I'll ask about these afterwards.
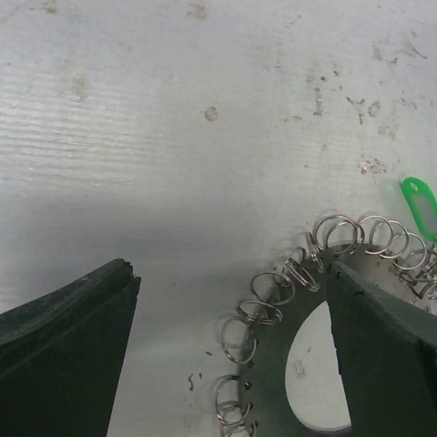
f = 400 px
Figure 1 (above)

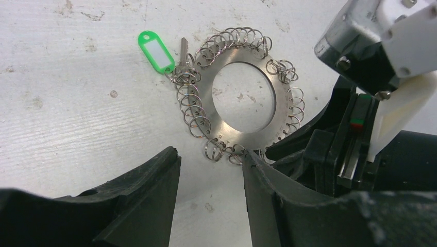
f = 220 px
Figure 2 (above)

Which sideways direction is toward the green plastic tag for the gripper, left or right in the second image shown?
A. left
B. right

A. left

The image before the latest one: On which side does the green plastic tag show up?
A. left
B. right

B. right

